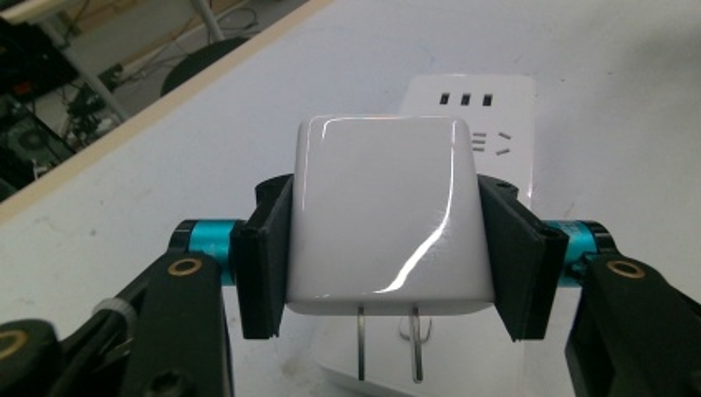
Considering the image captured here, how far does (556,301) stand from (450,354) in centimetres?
7.1

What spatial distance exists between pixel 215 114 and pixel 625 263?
34.9 centimetres

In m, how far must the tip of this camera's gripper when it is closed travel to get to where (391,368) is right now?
0.070

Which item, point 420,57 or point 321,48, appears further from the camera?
point 321,48

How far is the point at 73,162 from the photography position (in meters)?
0.354

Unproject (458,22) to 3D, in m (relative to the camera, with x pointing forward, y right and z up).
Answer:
(0.364, 0.110, 0.179)

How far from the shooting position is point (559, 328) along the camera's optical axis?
169mm

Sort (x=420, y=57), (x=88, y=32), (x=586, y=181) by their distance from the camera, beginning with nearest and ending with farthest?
(x=586, y=181), (x=420, y=57), (x=88, y=32)

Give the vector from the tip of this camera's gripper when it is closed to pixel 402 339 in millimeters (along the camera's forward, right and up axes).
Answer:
(39, 12, -53)

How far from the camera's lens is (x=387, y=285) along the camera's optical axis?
8.7 cm

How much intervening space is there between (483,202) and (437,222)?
1.6 centimetres

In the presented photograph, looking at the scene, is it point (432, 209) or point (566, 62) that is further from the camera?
point (566, 62)

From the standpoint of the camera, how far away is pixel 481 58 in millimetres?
317

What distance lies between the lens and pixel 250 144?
30.8 centimetres

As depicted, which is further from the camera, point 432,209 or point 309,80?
point 309,80

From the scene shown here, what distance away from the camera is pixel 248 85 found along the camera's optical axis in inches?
14.68

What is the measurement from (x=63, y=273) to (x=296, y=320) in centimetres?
18.9

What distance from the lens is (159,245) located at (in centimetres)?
25.7

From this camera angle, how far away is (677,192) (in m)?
0.200

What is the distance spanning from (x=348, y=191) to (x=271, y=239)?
0.029 meters

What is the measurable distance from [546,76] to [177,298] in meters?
0.311

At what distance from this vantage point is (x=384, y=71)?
0.336 metres

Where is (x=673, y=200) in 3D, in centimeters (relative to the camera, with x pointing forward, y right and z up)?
(19.7, 17.9, -0.1)

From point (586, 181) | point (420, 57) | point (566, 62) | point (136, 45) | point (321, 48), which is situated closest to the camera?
point (586, 181)

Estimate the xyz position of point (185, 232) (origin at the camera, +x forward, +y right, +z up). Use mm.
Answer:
(85, -39, -8)

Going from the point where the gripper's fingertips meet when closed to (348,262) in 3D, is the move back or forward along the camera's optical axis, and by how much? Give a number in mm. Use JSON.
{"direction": "back", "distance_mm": 24}

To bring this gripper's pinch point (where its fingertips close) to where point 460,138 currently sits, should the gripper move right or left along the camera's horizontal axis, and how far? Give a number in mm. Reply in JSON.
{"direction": "right", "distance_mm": 24}
